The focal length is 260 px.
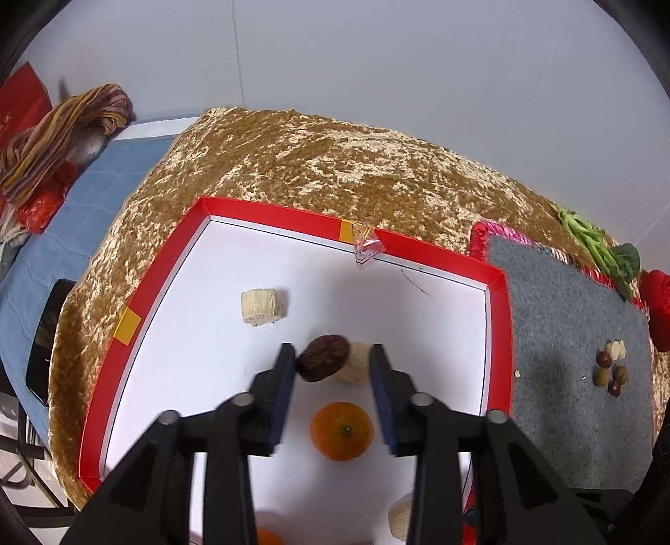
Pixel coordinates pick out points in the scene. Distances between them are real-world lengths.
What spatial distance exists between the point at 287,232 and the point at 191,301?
3.73 inches

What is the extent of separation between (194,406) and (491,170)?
16.35 inches

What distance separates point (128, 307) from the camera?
143 millimetres

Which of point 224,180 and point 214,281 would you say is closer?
point 214,281

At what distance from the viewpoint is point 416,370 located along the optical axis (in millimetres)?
161

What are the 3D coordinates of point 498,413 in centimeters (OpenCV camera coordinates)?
(5.5, 4.3, 6.4)

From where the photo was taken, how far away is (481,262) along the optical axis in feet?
0.575

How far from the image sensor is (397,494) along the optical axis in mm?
118

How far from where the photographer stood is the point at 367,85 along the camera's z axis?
0.824ft

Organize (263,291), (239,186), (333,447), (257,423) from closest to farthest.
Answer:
(257,423), (333,447), (263,291), (239,186)

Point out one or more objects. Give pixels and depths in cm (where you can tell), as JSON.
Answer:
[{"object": "grey felt mat", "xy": [565, 336]}, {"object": "wrinkled dark brown date", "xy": [325, 363], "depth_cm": 11.3}, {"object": "striped cloth", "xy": [63, 130]}]

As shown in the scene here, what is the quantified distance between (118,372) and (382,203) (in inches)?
10.45

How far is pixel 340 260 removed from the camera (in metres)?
0.200

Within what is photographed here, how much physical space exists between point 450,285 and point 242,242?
17.5cm

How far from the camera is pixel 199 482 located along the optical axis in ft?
0.371

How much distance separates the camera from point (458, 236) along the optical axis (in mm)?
219

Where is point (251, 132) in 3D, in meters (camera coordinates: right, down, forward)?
(-0.102, -0.191, 0.274)
